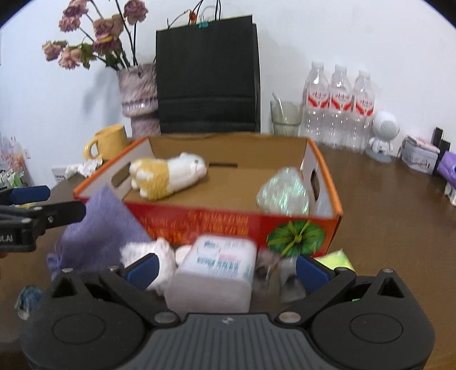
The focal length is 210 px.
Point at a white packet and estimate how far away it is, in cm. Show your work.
Pixel: (217, 273)
Edge pixels: (174, 272), (253, 281)
Apparent size = sqrt((253 - 174)**2 + (281 - 272)**2) = 80 px
Real size ~ 6.4 cm
Depth = focal length * real size / apparent size = 210 * 6.4 / 80 = 16.8 cm
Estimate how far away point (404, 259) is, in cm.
20.4
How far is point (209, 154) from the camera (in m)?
0.412
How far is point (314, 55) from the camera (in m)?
0.414
